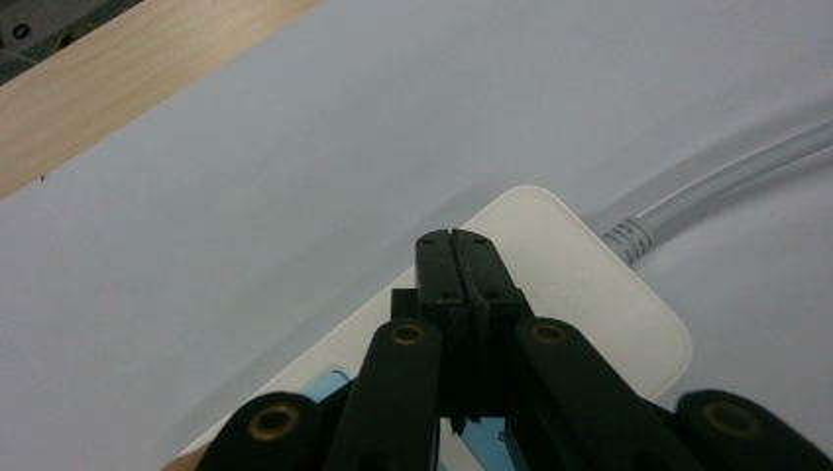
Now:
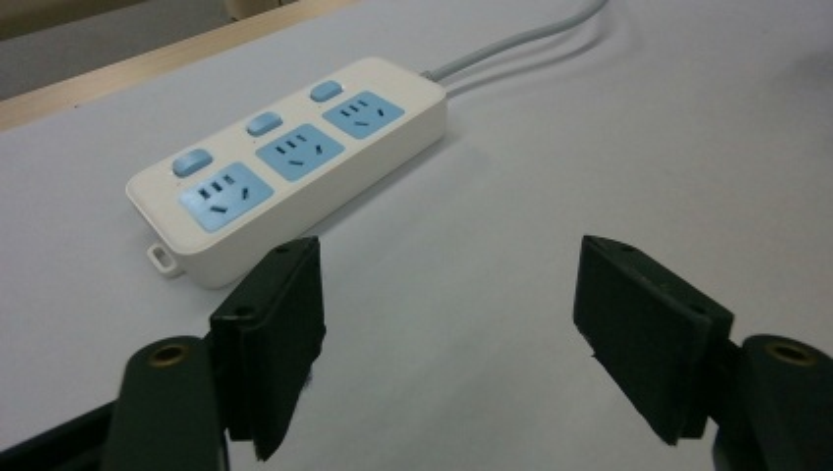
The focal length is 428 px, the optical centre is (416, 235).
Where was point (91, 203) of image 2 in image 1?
[80, 425]
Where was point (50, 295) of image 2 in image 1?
out of view
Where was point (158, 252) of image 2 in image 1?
out of view
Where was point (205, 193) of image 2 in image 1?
out of view
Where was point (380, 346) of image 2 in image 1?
out of view
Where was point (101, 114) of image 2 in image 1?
[78, 205]
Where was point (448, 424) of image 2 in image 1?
out of view
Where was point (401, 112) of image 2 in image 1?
hidden
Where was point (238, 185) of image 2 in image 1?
out of view
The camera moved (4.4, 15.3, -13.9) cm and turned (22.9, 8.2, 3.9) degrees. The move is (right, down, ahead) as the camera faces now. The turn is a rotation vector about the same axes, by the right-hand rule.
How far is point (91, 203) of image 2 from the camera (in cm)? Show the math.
Same point in image 1: (80, 425)
Lens distortion: small
Corrected for the turn = (80, 425) rotated by (-22.9, -8.2, -3.9) degrees = (-175, 806)
Disparity in y = 806 - 203 = 603 px
Pixels from centre = 806 - 235 = 571 px
Depth = (focal length * move down - pixels from centre * move ahead) / disparity = (428 * 15.3 - 571 * (-13.9)) / 603 = (6548.4 - (-7936.9)) / 603 = 14485.3 / 603 = 24.0 cm
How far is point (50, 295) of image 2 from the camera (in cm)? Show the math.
Same point in image 1: out of view, so can't triangulate
Estimated depth: about 19.9 cm
